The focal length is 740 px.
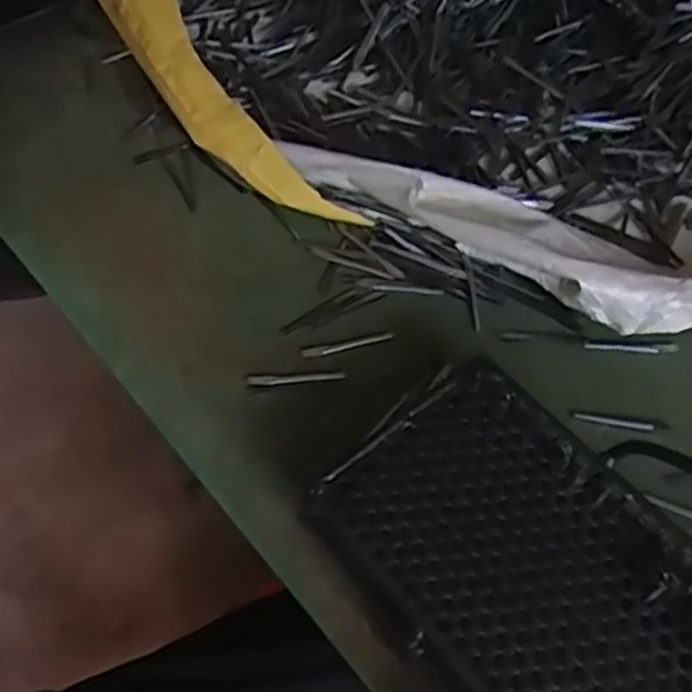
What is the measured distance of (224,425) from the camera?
51.1 centimetres

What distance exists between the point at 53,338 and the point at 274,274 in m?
0.869

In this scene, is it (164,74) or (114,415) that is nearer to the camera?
(164,74)

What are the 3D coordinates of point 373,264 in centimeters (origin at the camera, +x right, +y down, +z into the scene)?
(2.2, -6.4, 57.8)

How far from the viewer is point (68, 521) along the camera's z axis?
1090 mm

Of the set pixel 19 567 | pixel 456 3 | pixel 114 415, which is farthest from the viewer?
pixel 114 415

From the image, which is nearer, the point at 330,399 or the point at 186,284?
the point at 330,399

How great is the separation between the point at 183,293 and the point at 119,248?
0.262ft

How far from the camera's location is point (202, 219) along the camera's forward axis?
61.6cm

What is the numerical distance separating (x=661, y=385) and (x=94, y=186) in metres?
0.495

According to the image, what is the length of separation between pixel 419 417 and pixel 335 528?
84 mm

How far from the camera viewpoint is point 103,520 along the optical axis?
1.082 metres

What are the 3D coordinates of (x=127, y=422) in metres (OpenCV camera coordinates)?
(-0.343, 0.120, 1.156)

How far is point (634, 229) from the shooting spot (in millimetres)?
587

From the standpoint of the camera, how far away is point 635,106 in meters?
0.644

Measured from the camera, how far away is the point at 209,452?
1.653 feet

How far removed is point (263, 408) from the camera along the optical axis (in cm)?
51.7

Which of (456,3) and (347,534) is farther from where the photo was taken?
(456,3)

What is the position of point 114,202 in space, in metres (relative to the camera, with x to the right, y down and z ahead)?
(-0.204, -0.127, 0.651)

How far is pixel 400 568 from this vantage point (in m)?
0.388

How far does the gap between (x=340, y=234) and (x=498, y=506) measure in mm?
268

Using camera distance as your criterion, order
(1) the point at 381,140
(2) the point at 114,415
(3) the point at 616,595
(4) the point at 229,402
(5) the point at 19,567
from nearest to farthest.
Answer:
(3) the point at 616,595, (4) the point at 229,402, (1) the point at 381,140, (5) the point at 19,567, (2) the point at 114,415

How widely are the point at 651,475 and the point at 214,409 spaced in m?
0.297
